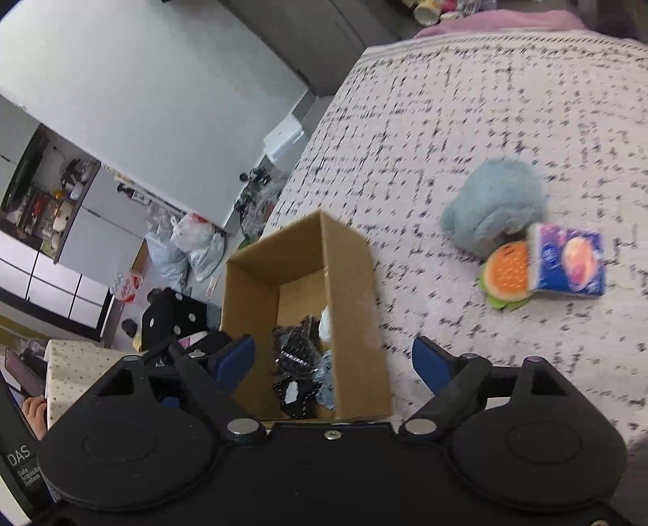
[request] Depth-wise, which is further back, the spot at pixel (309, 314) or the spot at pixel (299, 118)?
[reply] The spot at pixel (299, 118)
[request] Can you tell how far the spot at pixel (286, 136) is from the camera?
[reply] 48.1 inches
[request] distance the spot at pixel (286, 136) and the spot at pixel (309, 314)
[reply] 42.6 inches
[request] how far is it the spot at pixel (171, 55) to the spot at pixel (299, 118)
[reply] 29.9 inches
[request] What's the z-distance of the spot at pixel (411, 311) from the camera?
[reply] 11.6 inches
